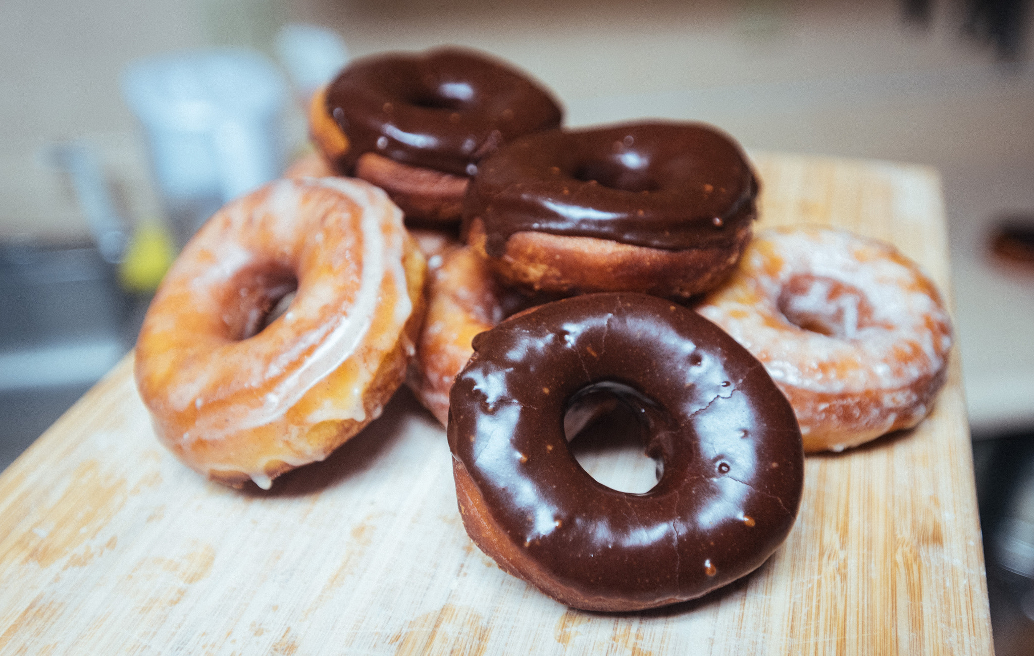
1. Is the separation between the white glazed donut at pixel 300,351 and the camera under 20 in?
yep
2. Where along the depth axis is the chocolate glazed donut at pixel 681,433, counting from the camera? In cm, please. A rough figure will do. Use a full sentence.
The chocolate glazed donut at pixel 681,433 is at a depth of 28 cm.
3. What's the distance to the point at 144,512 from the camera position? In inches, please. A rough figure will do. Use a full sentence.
The distance between the lens and the point at 144,512 is 12 in.
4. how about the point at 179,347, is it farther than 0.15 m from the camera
yep
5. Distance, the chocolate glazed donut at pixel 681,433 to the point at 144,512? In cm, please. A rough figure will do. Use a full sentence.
Between the chocolate glazed donut at pixel 681,433 and the point at 144,512, the distance is 15 cm.
